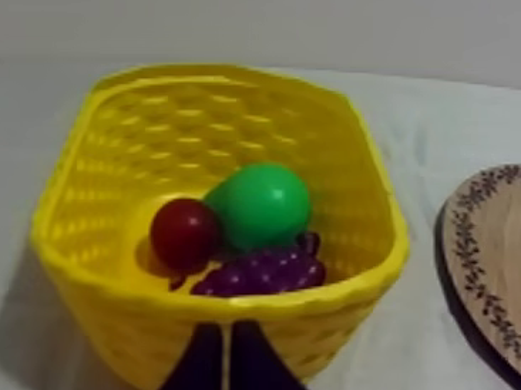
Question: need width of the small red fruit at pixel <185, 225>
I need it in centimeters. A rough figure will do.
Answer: 5 cm.

